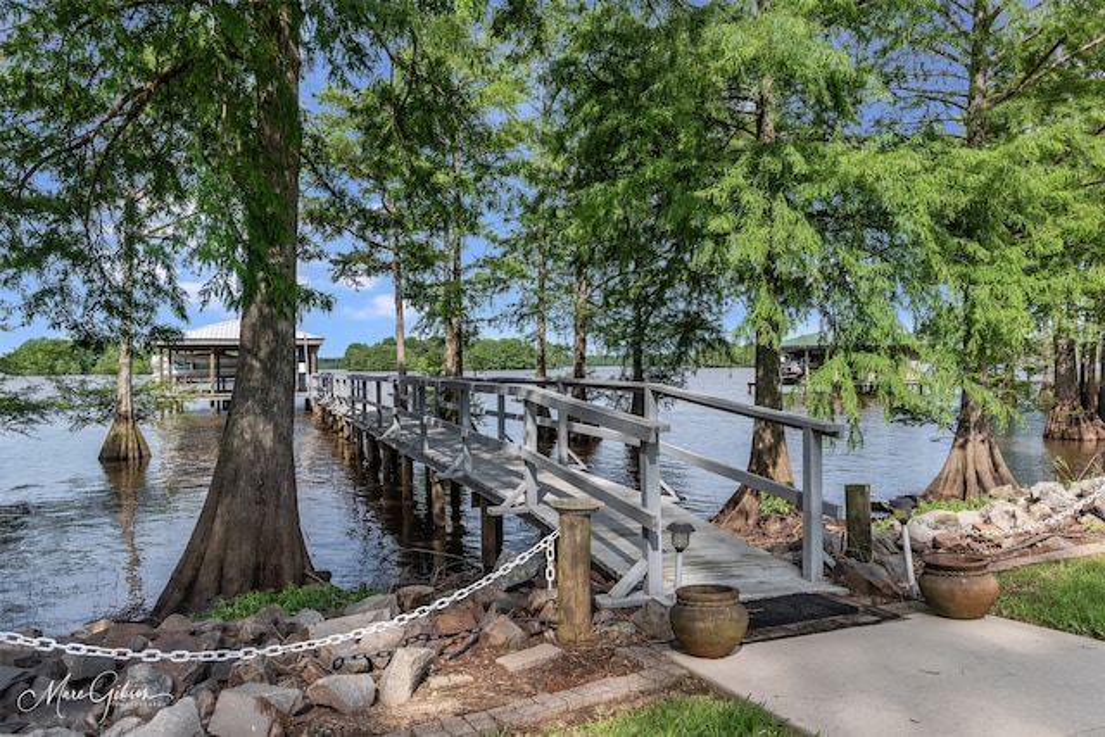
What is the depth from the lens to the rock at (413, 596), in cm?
638.3
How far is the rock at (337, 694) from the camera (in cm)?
416.4
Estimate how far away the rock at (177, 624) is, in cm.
625.2
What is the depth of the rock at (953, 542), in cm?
791.4
